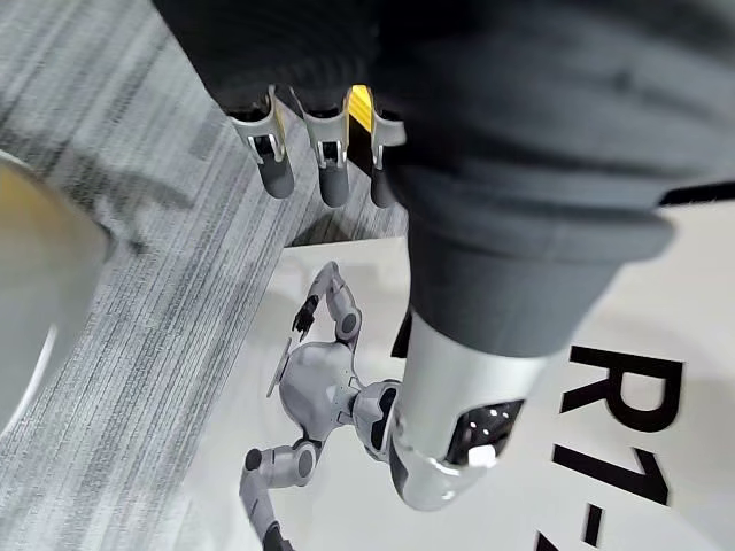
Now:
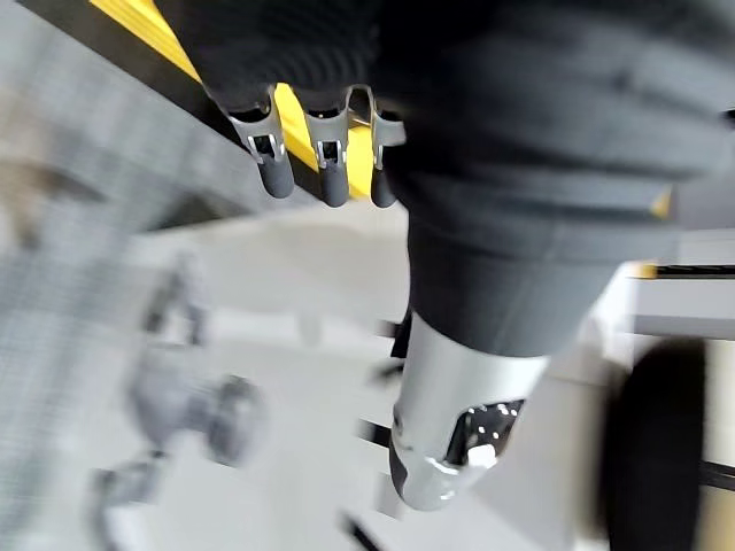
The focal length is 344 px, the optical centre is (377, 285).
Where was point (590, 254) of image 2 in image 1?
on the gripper
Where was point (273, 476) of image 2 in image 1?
hidden
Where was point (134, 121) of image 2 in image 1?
[291, 155]
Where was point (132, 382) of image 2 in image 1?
[279, 375]
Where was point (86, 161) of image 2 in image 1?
[255, 188]
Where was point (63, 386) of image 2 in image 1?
[220, 372]
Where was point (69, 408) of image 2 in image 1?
[221, 392]
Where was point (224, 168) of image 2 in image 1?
[352, 195]
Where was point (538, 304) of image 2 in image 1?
on the gripper
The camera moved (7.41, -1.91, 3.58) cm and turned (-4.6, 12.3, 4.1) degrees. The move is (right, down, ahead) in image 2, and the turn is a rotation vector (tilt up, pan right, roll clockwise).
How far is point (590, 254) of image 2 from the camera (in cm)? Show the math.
Same point in image 1: it moves with the camera, so can't triangulate
Depth ≈ 6.1 cm
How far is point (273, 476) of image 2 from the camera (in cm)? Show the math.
Same point in image 1: hidden, so can't triangulate
Depth ≈ 27.7 cm
